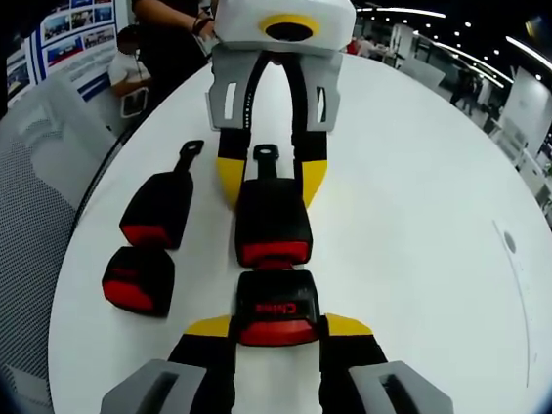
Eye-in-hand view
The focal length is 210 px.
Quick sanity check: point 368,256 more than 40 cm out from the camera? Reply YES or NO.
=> NO
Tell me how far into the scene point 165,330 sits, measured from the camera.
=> 11.2 cm
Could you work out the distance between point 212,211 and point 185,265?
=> 5.6 cm
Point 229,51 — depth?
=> 10.8 cm
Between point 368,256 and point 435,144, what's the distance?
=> 34.2 cm
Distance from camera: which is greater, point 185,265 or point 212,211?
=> point 212,211
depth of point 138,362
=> 9.1 cm
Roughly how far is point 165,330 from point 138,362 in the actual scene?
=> 3.8 cm
